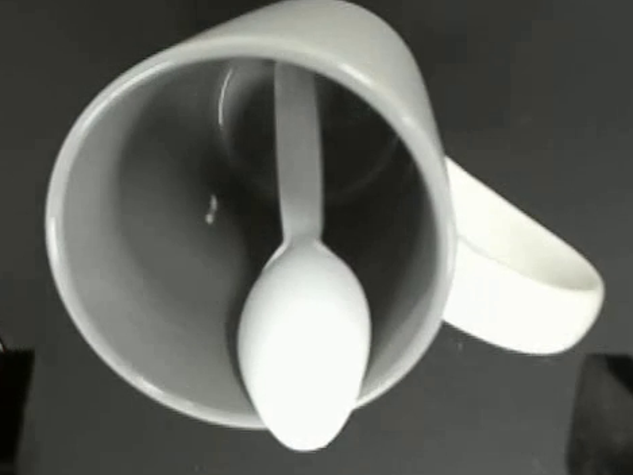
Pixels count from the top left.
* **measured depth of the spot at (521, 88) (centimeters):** 32
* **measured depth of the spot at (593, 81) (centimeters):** 31
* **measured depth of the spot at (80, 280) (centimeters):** 21
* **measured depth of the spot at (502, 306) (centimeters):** 23
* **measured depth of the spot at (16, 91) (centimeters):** 33
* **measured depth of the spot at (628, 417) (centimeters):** 15
